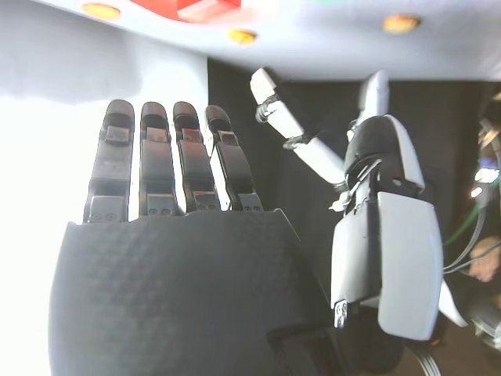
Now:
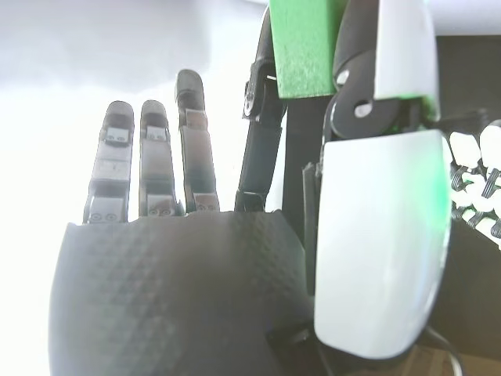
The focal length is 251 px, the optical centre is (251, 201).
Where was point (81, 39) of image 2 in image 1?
[27, 55]
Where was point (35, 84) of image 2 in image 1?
out of view
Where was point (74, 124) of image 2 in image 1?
[13, 126]
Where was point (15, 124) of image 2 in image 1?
out of view
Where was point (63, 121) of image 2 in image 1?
[2, 121]
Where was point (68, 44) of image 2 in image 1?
[14, 57]
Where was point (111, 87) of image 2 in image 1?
[51, 97]
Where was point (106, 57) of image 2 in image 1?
[49, 72]
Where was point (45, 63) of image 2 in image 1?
out of view
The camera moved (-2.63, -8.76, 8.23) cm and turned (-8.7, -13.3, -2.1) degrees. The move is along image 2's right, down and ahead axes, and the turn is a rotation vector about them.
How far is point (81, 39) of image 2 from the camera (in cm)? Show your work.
Match in image 1: (27, 55)
Lens distortion: too large to triangulate
Depth ~ 34.5 cm
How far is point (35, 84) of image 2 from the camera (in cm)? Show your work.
Match in image 1: out of view, so can't triangulate
Depth ~ 32.5 cm
